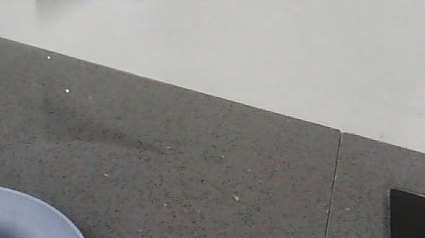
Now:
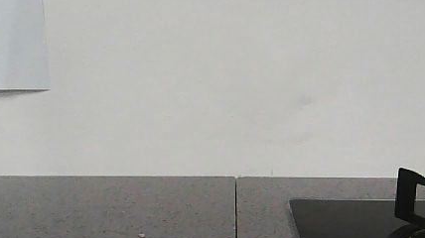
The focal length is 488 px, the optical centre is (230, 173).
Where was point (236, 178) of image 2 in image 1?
[341, 134]
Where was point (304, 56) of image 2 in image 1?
out of view
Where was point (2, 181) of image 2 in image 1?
[115, 84]
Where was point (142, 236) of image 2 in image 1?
[237, 201]
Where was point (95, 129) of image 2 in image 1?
[212, 48]
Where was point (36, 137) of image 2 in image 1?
[152, 41]
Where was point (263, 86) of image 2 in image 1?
[403, 48]
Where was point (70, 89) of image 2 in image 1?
[196, 2]
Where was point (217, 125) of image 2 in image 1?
[339, 76]
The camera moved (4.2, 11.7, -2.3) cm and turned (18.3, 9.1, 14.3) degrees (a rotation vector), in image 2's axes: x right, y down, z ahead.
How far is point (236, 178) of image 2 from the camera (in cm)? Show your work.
In image 1: (341, 134)
Lens distortion: small
With the camera's turn undone = (341, 134) rotated by (-18.3, -9.1, -14.3) degrees = (270, 273)
Shift in y = 273 - 178 = 95 px
Pixels from centre = 273 - 173 = 100 px
Depth = (focal length * move down - pixels from centre * move ahead) / shift = (488 * 11.7 - 100 * (-2.3)) / 95 = (5709.6 - (-230)) / 95 = 5939.6 / 95 = 62.5 cm
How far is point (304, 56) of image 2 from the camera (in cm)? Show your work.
In image 1: out of view, so can't triangulate
Depth ~ 59.2 cm
